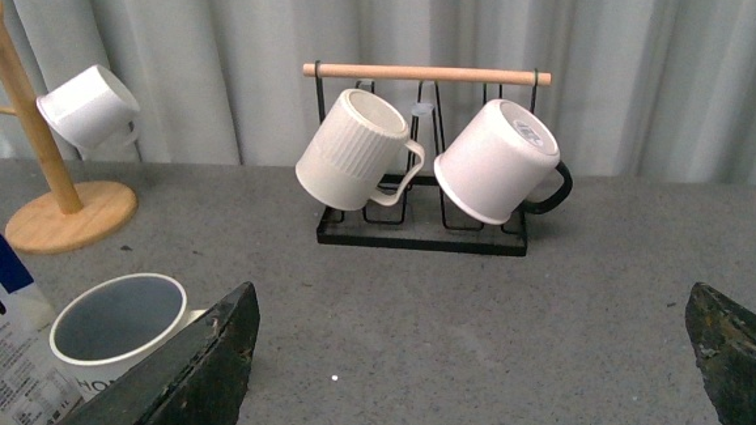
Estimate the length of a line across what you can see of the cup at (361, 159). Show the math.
Actual size ≈ 11.6 cm
Edges: (332, 207), (394, 109)
Apparent size = √((394 - 332)² + (207 - 109)²) = 116 px
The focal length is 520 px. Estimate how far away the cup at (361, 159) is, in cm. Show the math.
Distance = focal length · actual size / apparent size = 520 · 11.6 / 116 = 52.0 cm
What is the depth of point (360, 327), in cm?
46.6
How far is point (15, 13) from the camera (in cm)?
61.4
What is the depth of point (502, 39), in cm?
63.4
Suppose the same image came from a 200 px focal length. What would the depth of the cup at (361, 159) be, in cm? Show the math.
Distance = focal length · actual size / apparent size = 200 · 11.6 / 116 = 20.0 cm
